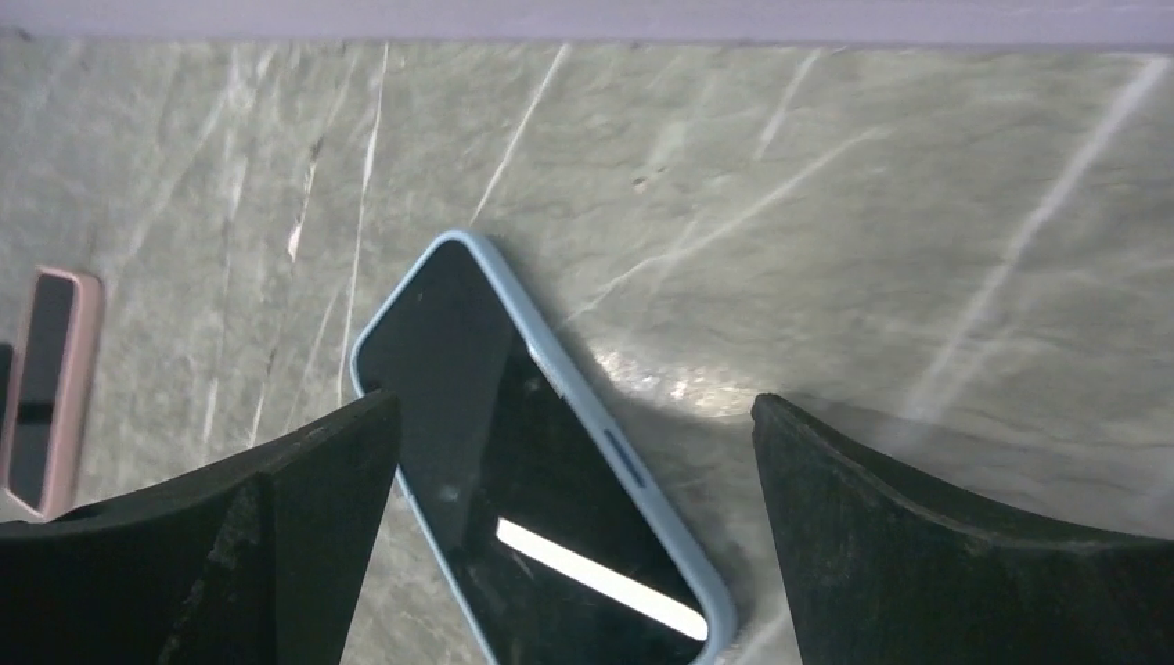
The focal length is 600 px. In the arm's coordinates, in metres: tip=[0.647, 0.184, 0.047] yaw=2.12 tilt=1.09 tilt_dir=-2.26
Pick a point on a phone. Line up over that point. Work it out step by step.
Phone: at (575, 405)
Where the gripper would land: (631, 405)
Error right in the picture ≈ -0.012 m
Error up in the picture ≈ 0.000 m
Picture right, in the arm's axes = (cos(yaw), sin(yaw)) = (cos(2.12), sin(2.12)) = (-0.522, 0.853)
Picture up, in the arm's axes = (-sin(yaw), cos(yaw)) = (-0.853, -0.522)
Move = error right · picture right + error up · picture up = -0.012 · (-0.522, 0.853) + 0.000 · (-0.853, -0.522) = (0.006, -0.010) m
New position = tip + move = (0.647, 0.184) + (0.006, -0.010) = (0.653, 0.174) m
Distance to move = √(0.006² + (-0.010)²) = 0.012 m
Lined up already (within 0.02 m)? 0.012 < 0.02, so yes
